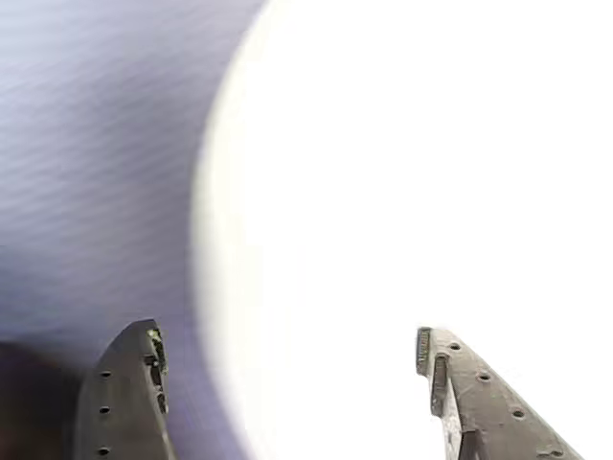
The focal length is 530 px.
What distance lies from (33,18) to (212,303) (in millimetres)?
127

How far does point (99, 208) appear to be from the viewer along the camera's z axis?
0.536ft

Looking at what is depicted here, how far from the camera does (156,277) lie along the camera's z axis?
0.174 metres

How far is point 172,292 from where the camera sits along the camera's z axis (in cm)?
17.7

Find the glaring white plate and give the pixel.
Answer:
(431, 191)

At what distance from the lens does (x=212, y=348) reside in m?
0.182

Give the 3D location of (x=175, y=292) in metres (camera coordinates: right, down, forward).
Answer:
(-0.060, 0.023, 0.177)

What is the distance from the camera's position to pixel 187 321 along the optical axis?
181 mm

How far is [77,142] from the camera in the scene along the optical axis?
0.156 metres

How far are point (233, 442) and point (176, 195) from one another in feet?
0.326

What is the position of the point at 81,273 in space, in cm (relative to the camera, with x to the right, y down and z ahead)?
(-9.3, 1.7, 16.5)

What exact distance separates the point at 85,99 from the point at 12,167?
0.037m

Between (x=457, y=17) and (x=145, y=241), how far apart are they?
13.9 centimetres

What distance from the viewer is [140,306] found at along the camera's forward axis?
17.3 centimetres

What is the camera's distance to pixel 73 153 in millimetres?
157
